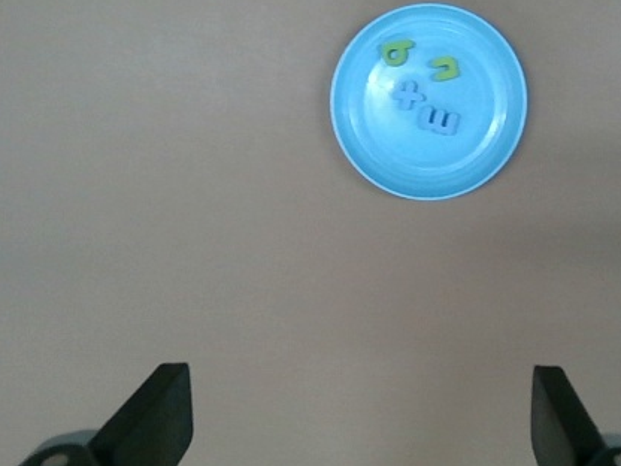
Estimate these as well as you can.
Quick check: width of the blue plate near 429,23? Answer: 20 centimetres
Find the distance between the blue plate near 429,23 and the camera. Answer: 59 centimetres
